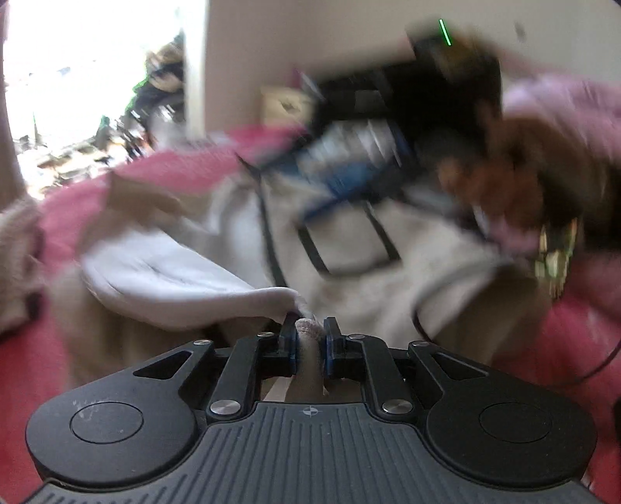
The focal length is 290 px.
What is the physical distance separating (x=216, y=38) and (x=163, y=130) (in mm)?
742

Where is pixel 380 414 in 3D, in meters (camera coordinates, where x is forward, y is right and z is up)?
(0.061, 0.017, -0.038)

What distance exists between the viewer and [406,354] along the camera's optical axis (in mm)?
93

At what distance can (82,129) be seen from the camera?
6.786ft

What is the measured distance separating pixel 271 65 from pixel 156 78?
32.05 inches

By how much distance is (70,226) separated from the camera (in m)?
0.402

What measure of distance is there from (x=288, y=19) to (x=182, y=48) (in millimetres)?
751

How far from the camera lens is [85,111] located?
2.001 meters

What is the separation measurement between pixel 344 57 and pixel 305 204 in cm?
168.1

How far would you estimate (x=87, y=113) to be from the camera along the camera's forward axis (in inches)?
79.61

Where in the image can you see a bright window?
[78, 78]

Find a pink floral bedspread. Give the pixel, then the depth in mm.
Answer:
[175,167], 605 mm

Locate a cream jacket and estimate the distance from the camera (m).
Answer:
(349,240), 0.385 m

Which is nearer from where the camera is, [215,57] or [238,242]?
[238,242]

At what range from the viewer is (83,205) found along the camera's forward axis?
460 millimetres

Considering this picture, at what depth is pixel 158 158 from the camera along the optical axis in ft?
2.123

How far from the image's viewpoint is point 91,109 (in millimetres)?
2037

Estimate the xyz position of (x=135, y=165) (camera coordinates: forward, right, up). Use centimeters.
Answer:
(61.3, -44.3, 22.8)

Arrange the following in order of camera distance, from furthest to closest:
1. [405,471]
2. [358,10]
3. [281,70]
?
[281,70] → [358,10] → [405,471]

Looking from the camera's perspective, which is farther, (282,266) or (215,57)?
(215,57)
